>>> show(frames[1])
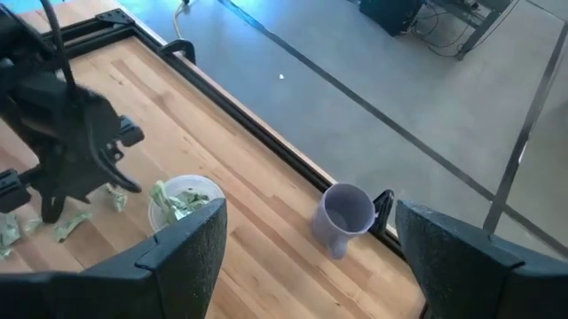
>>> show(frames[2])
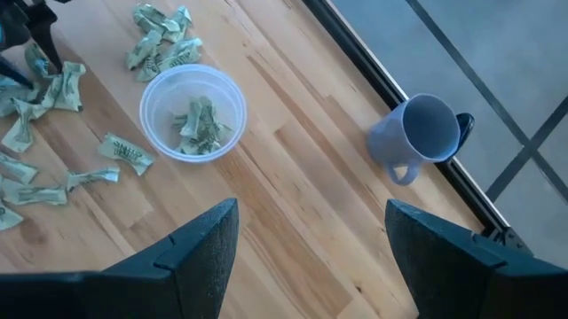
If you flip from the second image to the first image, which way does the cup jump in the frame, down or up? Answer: down
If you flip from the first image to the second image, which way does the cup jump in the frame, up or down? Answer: up
